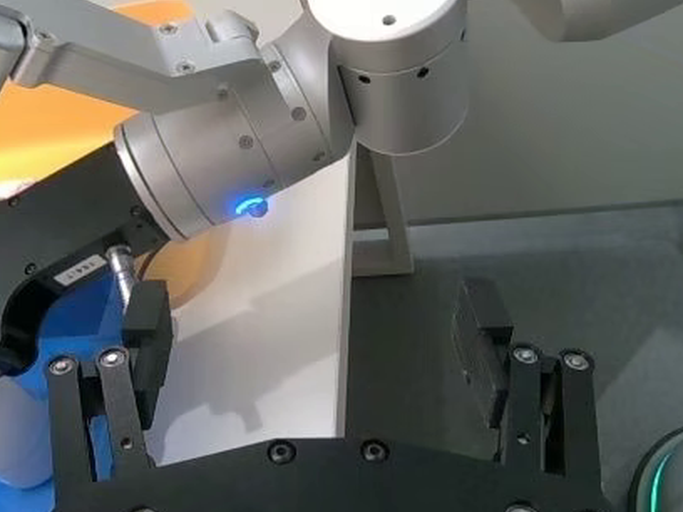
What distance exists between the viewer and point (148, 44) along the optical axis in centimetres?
20.7

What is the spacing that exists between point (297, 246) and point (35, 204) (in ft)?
0.75

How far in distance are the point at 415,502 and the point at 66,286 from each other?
18.7 centimetres

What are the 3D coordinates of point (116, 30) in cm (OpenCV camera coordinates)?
(-7.1, -7.1, 19.9)

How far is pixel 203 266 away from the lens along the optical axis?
1.515 ft

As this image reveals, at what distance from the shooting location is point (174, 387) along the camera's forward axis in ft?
1.34

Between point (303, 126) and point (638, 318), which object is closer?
point (303, 126)

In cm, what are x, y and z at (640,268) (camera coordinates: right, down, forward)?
(55.3, 2.2, 126.9)

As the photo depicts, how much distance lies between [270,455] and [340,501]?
1.7cm

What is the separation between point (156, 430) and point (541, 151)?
0.88 metres

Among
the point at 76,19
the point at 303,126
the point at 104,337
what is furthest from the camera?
the point at 104,337

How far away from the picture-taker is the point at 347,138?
10.37 inches

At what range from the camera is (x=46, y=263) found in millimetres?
241

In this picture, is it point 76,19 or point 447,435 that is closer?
point 76,19

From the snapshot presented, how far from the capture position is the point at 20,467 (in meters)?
0.36

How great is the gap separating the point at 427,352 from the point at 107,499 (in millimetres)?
1124

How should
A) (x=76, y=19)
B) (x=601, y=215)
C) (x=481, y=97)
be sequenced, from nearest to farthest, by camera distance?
(x=76, y=19) < (x=481, y=97) < (x=601, y=215)

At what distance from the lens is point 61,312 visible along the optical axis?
42.3cm

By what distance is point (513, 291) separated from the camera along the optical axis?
1.27 metres

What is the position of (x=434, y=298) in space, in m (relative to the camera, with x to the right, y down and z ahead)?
(0.175, 0.081, 1.287)

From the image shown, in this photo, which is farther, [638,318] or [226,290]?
[638,318]

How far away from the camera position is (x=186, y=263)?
0.44m
